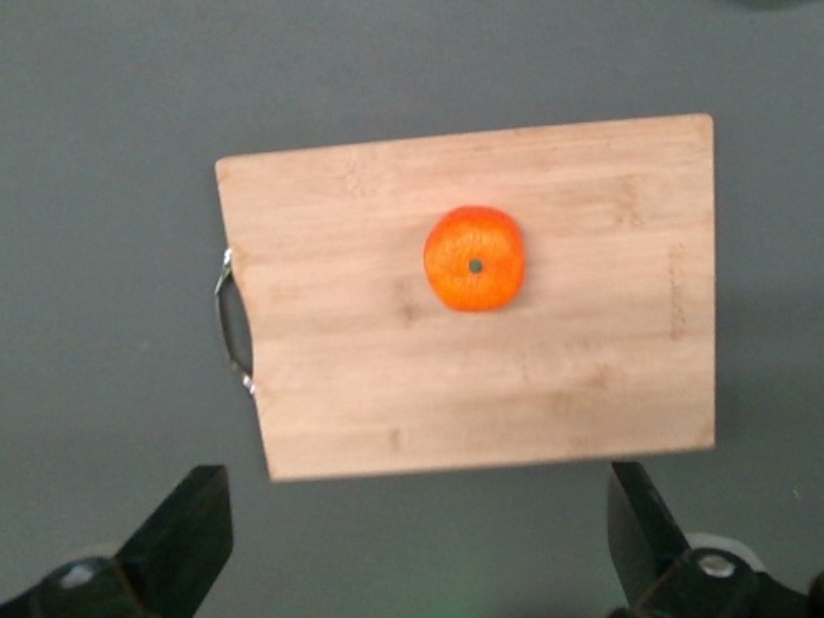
The board — depth (cm)? Number only.
=> 45.2
So how far is the board at (359,305) from the orange at (474,258) (cm)? Number only.
=> 10.8
I'd like to know the width of the board. Use cm. Number only.
=> 32.4
